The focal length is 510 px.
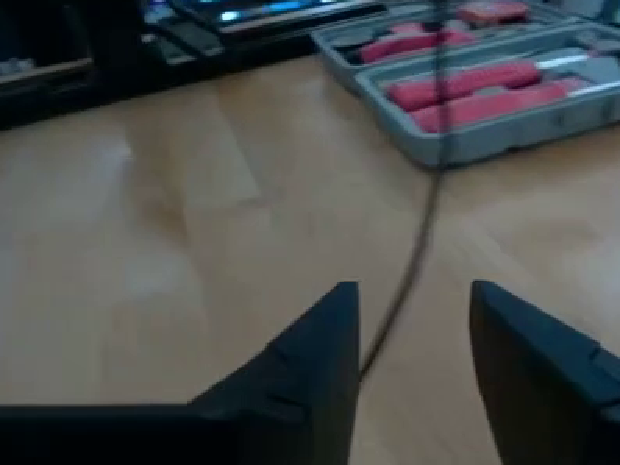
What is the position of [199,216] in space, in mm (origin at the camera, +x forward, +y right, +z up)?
(289, -60, 9)

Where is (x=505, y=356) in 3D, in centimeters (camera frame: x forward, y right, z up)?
(8.1, 3.2, -2.0)

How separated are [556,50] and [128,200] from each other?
315mm

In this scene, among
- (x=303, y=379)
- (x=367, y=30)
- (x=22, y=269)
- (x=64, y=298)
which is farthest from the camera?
(x=367, y=30)

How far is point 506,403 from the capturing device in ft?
0.268

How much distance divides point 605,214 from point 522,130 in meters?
0.070

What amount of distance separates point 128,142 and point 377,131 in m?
0.186

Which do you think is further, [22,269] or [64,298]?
[22,269]

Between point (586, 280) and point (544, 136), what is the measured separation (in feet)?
0.372

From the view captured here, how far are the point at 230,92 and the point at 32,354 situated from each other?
0.916ft

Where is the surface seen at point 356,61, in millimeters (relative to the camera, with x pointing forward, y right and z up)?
(408, 39, 139)

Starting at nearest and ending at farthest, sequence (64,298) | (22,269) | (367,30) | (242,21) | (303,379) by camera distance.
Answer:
(303,379) < (64,298) < (22,269) < (367,30) < (242,21)

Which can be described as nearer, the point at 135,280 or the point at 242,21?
the point at 135,280

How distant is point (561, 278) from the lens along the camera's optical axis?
0.657 ft

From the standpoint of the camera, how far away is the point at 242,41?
1.630 feet

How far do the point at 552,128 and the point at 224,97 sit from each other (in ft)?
0.883

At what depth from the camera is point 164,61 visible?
467 mm

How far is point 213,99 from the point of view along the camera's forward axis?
1.432 ft

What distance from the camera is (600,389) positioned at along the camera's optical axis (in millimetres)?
59

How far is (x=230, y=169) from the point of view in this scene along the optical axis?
0.328m

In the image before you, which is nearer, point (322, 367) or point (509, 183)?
point (322, 367)

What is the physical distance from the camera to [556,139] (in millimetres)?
287

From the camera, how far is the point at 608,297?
0.187 metres
